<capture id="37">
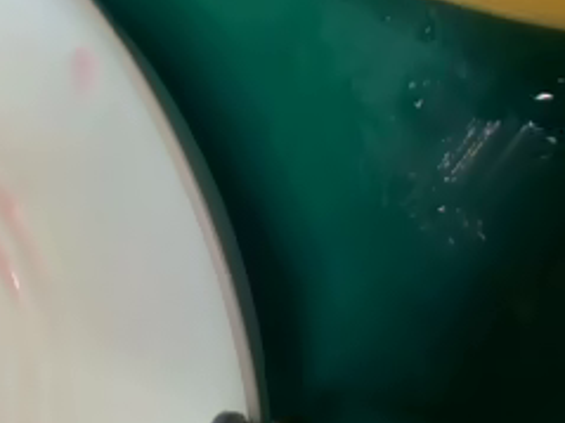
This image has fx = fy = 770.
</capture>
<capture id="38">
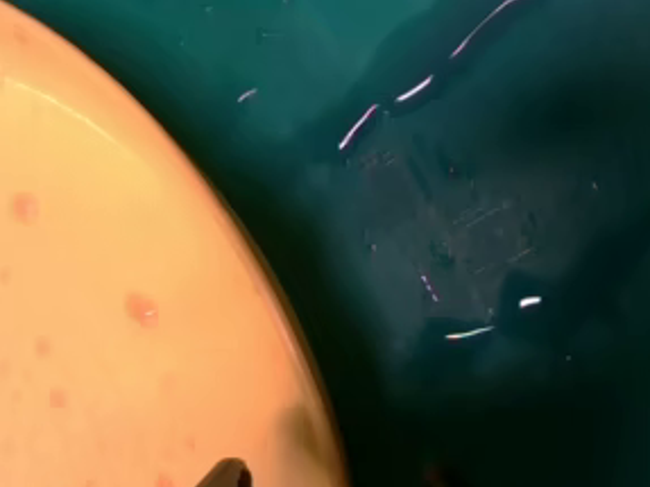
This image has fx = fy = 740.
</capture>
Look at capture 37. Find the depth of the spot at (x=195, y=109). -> 11.5 cm
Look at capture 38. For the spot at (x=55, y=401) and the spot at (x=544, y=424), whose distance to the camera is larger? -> The spot at (x=55, y=401)
